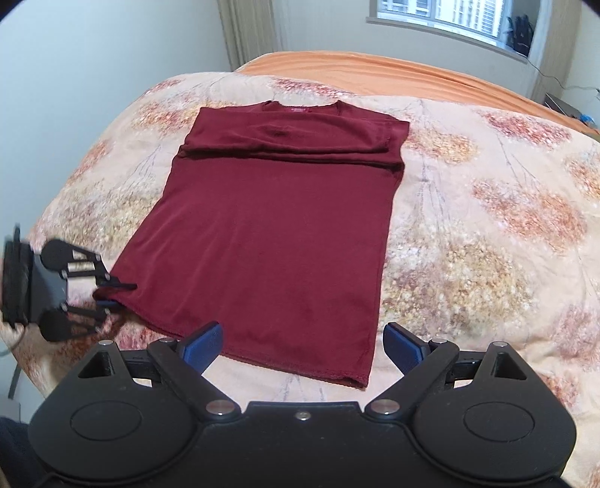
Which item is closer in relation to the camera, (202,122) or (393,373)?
(393,373)

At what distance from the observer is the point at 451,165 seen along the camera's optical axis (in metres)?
0.437

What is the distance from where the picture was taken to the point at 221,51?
202.0 cm

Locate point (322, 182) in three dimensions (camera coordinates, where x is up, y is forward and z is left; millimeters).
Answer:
(111, 421, -27)

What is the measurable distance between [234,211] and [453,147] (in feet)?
1.421

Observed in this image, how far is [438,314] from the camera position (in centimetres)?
29.5

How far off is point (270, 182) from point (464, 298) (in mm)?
328

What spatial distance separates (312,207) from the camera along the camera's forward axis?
1.289ft

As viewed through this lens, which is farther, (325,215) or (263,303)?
(325,215)

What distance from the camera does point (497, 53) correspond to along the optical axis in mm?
1500

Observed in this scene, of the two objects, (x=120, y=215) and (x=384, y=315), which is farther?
(x=120, y=215)

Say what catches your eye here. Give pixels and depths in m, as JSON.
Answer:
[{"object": "dark red shirt", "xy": [277, 232], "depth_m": 0.373}]

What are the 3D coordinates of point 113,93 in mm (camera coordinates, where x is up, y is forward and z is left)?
(969, 1176, 1151)

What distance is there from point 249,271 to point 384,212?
20.2 centimetres

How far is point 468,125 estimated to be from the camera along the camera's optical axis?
0.516 meters

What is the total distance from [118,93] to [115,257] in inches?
60.73

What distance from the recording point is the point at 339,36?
74.06 inches

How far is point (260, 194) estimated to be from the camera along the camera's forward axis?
0.416 metres
